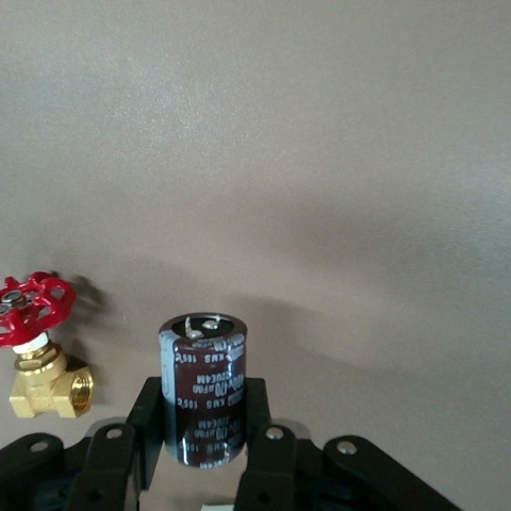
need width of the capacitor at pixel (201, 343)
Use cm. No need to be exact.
About 3 centimetres.

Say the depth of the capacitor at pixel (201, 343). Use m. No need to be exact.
Roughly 0.14 metres from the viewpoint.

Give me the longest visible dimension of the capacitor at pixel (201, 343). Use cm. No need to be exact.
close to 5 centimetres

